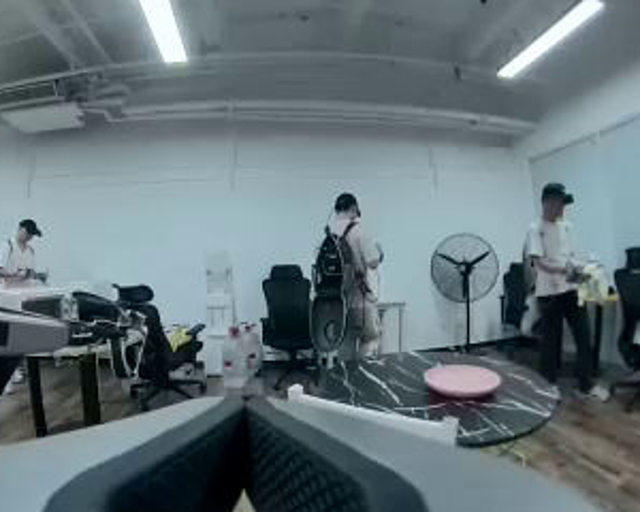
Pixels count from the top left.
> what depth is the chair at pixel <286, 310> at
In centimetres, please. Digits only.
328
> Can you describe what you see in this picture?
Three people in caps stand around a white-walled room with office chairs, tables and a large standing fan, while a pink plate sits on a dark marbled round table in front of the gripper.
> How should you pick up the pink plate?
Grip its rim gently, keeping it level.
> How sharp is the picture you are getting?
It is rather soft and low in detail, with a wide-angle distortion that bends straight lines.
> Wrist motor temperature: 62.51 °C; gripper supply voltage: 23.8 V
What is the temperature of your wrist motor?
My wrist motor is at 62.51 °C.
